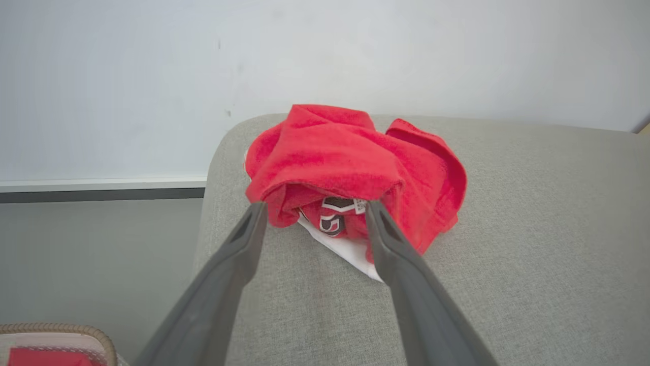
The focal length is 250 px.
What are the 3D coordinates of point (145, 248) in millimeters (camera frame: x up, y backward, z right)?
(-100, -536, -396)

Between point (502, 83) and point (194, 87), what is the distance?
617 mm

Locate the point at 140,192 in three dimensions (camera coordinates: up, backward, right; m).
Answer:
(0.027, -0.607, -0.462)

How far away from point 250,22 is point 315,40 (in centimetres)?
10.9

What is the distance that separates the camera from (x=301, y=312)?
175 mm

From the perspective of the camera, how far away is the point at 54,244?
50.5 cm

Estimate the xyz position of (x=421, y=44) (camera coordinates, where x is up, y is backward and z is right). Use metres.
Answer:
(0.286, -0.433, 0.174)

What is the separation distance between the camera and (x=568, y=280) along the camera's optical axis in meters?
0.20

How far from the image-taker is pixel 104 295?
46.2 centimetres

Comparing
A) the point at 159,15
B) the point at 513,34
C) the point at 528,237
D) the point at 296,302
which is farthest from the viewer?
the point at 513,34

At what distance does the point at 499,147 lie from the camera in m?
0.33

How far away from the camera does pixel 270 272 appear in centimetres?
19.6

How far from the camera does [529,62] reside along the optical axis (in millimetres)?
467

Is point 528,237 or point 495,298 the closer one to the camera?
point 495,298

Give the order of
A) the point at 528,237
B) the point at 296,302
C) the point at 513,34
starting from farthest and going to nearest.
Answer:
the point at 513,34, the point at 528,237, the point at 296,302

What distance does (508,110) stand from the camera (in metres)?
0.55

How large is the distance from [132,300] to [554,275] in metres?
0.64

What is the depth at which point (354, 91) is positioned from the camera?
487 millimetres

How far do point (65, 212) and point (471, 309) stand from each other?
81.8 centimetres

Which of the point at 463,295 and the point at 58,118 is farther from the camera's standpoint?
the point at 58,118

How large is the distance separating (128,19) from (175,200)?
0.39m

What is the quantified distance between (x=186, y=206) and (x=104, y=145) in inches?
8.30
